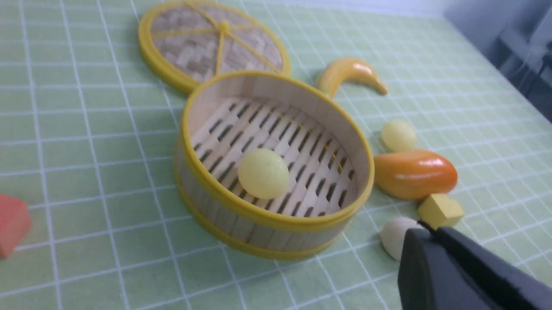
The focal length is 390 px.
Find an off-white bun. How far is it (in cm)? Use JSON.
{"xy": [393, 231], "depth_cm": 44.0}
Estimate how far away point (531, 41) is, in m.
1.194
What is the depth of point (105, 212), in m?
0.370
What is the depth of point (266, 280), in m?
0.379
